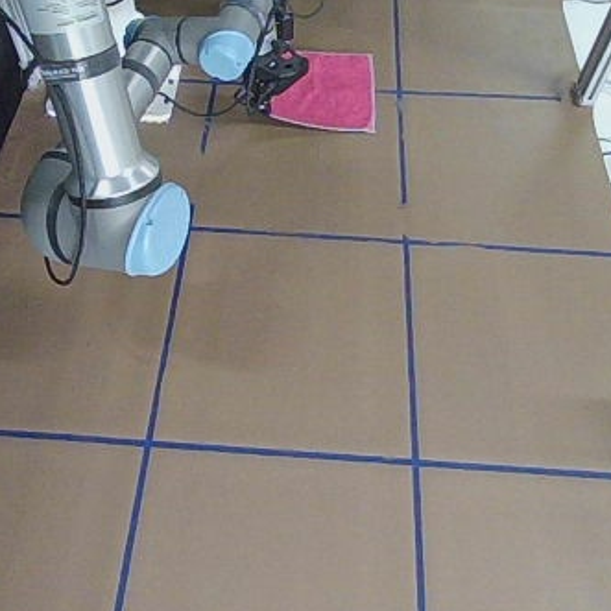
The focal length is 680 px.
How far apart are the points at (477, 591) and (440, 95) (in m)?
0.965
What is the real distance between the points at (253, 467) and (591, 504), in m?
0.485
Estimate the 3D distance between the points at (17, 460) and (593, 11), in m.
1.709
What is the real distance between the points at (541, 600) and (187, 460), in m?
0.516
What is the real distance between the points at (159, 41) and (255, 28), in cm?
15.4
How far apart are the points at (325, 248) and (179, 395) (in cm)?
37.0
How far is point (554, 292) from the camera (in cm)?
117.7
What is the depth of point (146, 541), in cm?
94.0
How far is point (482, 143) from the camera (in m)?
1.382
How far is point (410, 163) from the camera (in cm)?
134.7
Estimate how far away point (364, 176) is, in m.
1.323
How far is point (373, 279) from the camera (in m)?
1.189
